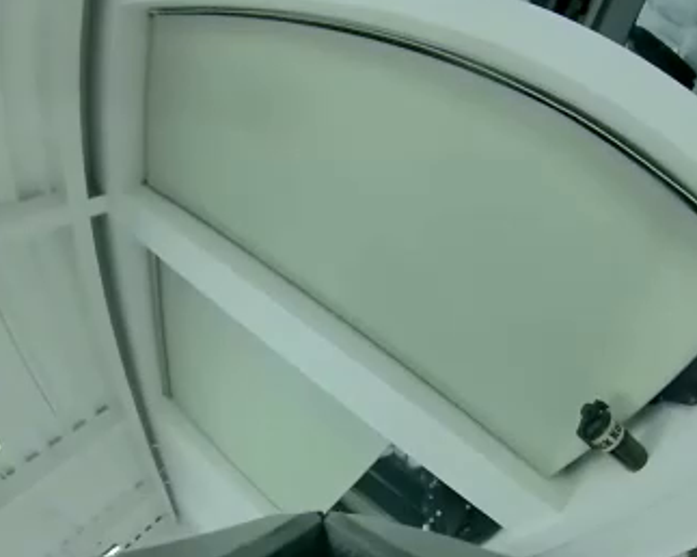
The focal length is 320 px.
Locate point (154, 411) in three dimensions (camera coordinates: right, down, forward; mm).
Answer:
(-1542, 984, 2162)

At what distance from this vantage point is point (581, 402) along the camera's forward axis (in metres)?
0.64

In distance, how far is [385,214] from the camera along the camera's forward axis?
81.3cm

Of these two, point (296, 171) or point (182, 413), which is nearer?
point (296, 171)

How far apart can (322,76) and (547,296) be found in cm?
73.1

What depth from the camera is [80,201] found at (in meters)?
1.23

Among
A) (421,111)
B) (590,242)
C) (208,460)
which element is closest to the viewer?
(590,242)

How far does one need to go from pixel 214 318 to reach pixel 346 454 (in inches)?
34.09

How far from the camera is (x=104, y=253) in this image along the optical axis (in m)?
1.53

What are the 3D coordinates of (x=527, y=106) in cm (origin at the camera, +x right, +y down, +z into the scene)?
(34.1, -34.5, 58.5)

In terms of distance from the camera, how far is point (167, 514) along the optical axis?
3671 millimetres

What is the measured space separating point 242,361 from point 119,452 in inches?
87.77

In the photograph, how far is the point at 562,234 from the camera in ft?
2.00

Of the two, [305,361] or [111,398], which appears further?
[111,398]

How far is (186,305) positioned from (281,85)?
1153 mm

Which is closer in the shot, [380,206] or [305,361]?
[380,206]

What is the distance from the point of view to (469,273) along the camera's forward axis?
0.74 m

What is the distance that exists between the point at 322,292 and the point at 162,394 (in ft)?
6.41

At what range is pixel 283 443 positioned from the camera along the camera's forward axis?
4.861ft

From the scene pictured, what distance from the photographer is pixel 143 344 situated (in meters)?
1.82

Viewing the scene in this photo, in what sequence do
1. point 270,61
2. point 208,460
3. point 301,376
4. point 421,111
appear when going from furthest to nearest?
point 208,460 → point 301,376 → point 270,61 → point 421,111

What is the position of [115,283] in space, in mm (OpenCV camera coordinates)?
(-1300, -25, 1607)

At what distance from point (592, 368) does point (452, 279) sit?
38.2 centimetres
